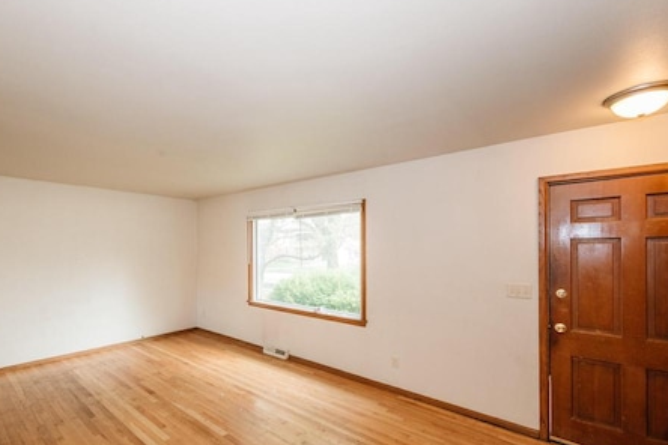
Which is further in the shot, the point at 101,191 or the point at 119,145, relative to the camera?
the point at 101,191

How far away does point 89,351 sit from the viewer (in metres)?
4.25

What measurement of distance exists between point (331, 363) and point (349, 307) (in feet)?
2.28

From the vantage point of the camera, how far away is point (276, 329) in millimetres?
4590

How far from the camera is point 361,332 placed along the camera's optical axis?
3792 millimetres

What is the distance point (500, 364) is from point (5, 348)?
531 cm

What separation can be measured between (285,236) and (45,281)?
3.16 m

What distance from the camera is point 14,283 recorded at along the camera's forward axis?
3.67 metres

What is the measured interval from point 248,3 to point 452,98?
4.43 feet

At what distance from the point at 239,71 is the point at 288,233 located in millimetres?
3276

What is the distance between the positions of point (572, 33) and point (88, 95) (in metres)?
2.37

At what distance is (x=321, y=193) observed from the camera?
428cm

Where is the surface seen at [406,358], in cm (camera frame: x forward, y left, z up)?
(346, -69, -137)

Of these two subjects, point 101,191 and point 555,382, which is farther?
point 101,191

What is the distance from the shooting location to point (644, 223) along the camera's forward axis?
8.60 feet

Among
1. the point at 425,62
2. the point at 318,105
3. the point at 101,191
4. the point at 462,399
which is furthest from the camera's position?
the point at 101,191

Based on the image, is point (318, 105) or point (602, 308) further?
point (602, 308)

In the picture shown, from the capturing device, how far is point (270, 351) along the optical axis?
4551 mm

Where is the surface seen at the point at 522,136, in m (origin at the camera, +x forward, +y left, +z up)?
(3.00, -1.44, 0.66)

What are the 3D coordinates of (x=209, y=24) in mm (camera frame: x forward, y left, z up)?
(1370, 501, 768)

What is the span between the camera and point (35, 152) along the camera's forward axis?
2855mm

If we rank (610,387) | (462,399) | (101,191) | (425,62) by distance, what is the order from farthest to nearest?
(101,191), (462,399), (610,387), (425,62)

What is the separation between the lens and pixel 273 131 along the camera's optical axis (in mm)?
2611
